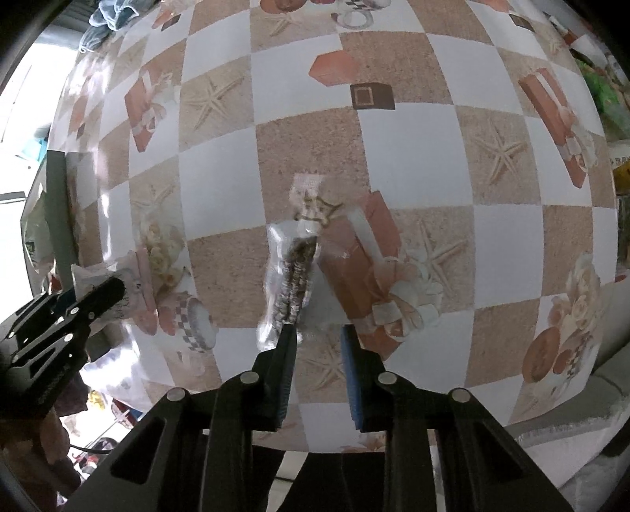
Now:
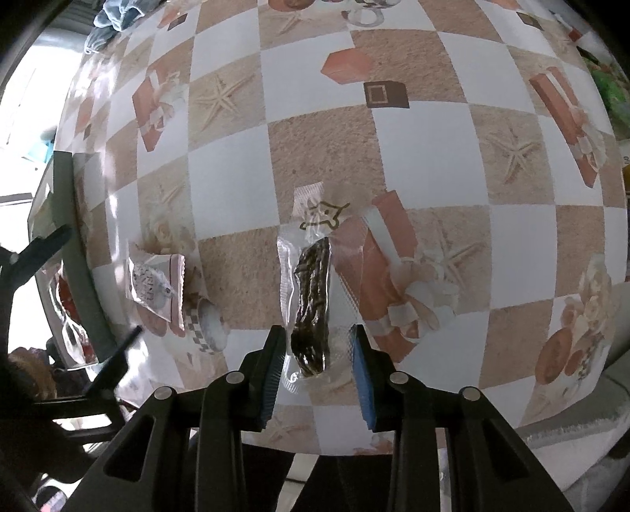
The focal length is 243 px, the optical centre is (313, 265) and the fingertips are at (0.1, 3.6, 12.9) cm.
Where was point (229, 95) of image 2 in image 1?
[219, 97]
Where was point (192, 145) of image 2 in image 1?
[183, 145]
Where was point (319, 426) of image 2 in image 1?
[306, 423]
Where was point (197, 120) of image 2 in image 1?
[188, 121]
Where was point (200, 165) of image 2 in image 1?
[190, 165]
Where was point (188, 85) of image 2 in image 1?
[180, 86]
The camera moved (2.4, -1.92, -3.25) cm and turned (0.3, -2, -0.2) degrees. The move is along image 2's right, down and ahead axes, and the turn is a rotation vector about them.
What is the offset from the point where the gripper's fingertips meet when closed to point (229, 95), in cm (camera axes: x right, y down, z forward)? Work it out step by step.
In image 1: (219, 97)
Lens distortion: too large to triangulate
Estimated depth ≈ 15.6 cm
Right of the camera ≈ -7.0 cm
Down from the camera ≈ -14.1 cm
From the fingertips = (right, down, depth) - fingertips = (-7.0, -14.1, 15.6) - (0.1, 3.6, 12.9) = (-7.1, -17.7, 2.7) cm
Between the fingers? no
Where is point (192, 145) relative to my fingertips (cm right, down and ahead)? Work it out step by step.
In image 1: (183, 145)
Lens distortion: too large to triangulate
Estimated depth ≈ 17.6 cm
Right of the camera ≈ -10.7 cm
Down from the camera ≈ -10.6 cm
From the fingertips = (right, down, depth) - fingertips = (-10.7, -10.6, 17.6) - (0.1, 3.6, 12.9) = (-10.8, -14.2, 4.7) cm
Between the fingers? no
